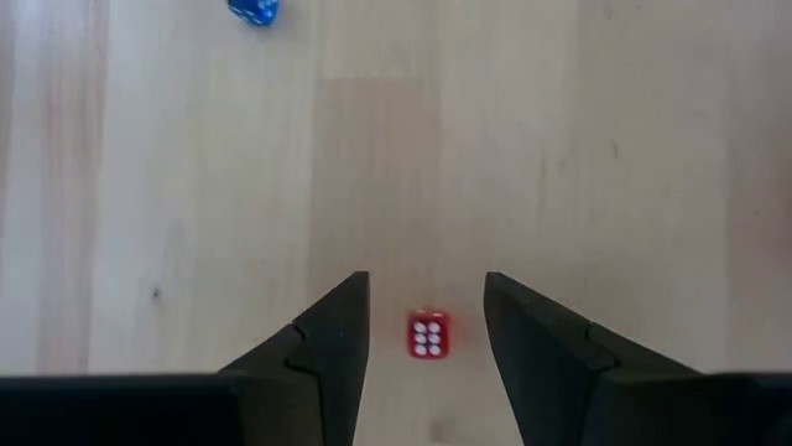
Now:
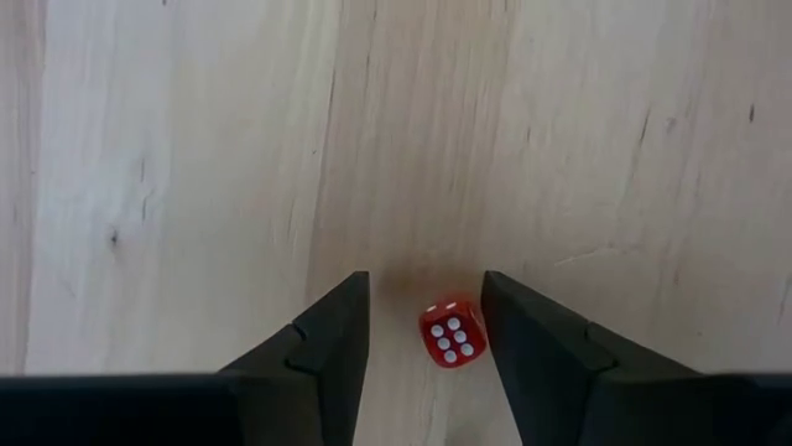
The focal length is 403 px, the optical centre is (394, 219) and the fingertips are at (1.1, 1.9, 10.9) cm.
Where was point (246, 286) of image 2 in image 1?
[260, 317]
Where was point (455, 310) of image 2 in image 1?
[432, 315]
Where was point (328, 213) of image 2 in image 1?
[319, 252]
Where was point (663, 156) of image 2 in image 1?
[560, 188]
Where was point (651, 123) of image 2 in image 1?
[547, 166]
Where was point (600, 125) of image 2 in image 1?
[512, 171]
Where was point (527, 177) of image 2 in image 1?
[465, 212]
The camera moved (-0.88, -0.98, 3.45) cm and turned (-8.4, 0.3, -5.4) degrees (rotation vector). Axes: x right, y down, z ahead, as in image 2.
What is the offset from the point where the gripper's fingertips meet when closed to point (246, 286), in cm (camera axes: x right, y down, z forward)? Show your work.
Same point in image 1: (260, 317)
Lens distortion: small
Corrected for the turn = (260, 317) rotated by (8.4, -0.3, 5.4) degrees = (255, 244)
Shift in y = 244 - 286 = -42 px
Pixels from centre = 244 - 219 = 25 px
Depth = (focal length * move down - pixels from centre * move ahead) / shift = (403 * (-0.98) - 25 * 3.45) / (-42) = (-394.94 - 86.25) / (-42) = -481.19 / (-42) = 11.5 cm
Right of the camera = (x - centre x) * depth / focal length = (246 - 394) * 11.5 / 403 = -4.2 cm
Down from the camera = (y - centre y) * depth / focal length = (286 - 219) * 11.5 / 403 = 1.9 cm
From the fingertips = (right, down, depth) - fingertips = (-4.2, 1.9, 11.5) - (1.1, 1.9, 10.9) = (-5.3, 0.0, 0.6) cm
Is that point where the fingertips would close? no
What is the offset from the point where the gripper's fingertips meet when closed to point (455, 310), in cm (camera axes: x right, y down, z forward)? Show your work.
Same point in image 1: (432, 315)
Lens distortion: small
Corrected for the turn = (432, 315) rotated by (8.4, -0.3, 5.4) degrees = (423, 257)
Shift in y = 257 - 310 = -53 px
Pixels from centre = 257 - 219 = 38 px
Depth = (focal length * move down - pixels from centre * move ahead) / shift = (403 * (-0.98) - 38 * 3.45) / (-53) = (-394.94 - 131.1) / (-53) = -526.04 / (-53) = 9.9 cm
Right of the camera = (x - centre x) * depth / focal length = (455 - 394) * 9.9 / 403 = 1.5 cm
Down from the camera = (y - centre y) * depth / focal length = (310 - 219) * 9.9 / 403 = 2.2 cm
From the fingertips = (right, down, depth) - fingertips = (1.5, 2.2, 9.9) - (1.1, 1.9, 10.9) = (0.4, 0.3, -1.0) cm
Is that point where the fingertips would close? yes
